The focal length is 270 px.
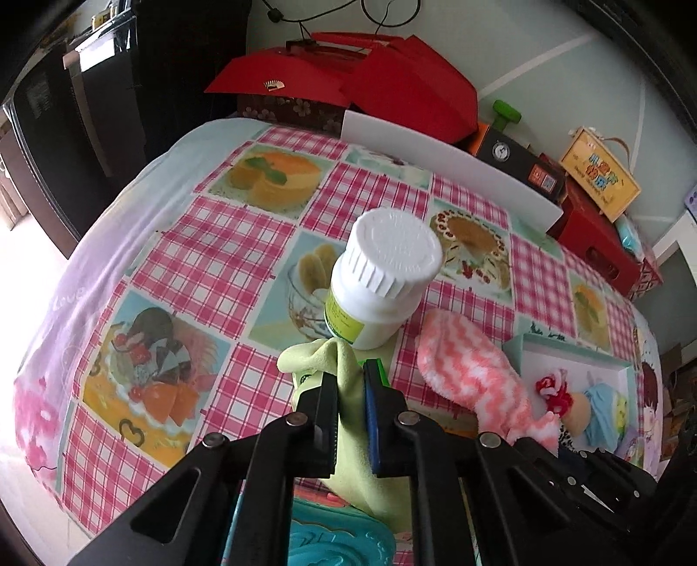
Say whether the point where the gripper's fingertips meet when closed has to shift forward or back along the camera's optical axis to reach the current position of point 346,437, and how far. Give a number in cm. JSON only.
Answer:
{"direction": "back", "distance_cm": 3.1}

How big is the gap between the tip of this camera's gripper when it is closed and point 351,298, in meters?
0.040

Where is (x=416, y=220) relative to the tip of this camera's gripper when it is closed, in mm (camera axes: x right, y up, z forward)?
(39, 79, 12)

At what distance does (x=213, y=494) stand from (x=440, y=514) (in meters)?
0.054

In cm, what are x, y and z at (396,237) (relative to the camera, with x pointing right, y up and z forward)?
(2.5, 3.2, 13.3)

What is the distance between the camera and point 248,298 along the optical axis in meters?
0.208

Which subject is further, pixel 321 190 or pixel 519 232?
pixel 519 232

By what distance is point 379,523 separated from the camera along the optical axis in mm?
92

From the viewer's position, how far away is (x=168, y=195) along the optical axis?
240mm

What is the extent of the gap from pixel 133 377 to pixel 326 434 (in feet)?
0.598

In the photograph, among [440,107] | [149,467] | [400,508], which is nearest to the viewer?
[400,508]

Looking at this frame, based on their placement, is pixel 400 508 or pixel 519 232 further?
pixel 519 232

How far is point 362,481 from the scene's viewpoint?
0.322 ft

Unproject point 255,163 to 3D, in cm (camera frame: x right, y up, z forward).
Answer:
(-11.2, 16.7, 28.3)

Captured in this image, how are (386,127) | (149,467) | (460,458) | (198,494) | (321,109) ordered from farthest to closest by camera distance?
(321,109)
(386,127)
(149,467)
(460,458)
(198,494)

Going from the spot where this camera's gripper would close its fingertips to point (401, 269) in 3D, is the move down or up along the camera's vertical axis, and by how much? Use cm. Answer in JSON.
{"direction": "up", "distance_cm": 4.9}

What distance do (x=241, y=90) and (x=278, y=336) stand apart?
1.504 feet

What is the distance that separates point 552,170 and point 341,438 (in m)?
0.484

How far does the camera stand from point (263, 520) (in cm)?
4.0

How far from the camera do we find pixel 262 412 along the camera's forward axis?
0.172 meters

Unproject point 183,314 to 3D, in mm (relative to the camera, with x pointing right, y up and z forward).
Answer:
(-134, -12, 189)

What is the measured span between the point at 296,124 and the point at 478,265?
0.482 metres

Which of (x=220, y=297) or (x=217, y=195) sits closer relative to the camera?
(x=220, y=297)

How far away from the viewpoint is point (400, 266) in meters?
0.125

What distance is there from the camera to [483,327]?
0.236 meters

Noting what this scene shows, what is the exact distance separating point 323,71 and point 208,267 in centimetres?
41.4

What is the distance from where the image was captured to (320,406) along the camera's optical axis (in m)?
0.087
